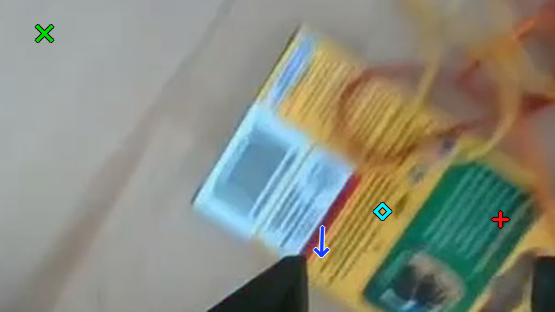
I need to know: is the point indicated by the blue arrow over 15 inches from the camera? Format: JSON {"result": false}
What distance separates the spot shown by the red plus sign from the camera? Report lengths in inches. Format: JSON {"result_in": 7.2}
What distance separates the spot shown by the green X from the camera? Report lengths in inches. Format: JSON {"result_in": 8.7}
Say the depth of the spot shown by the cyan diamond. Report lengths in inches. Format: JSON {"result_in": 7.5}
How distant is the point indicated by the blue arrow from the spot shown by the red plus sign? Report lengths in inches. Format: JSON {"result_in": 2.4}
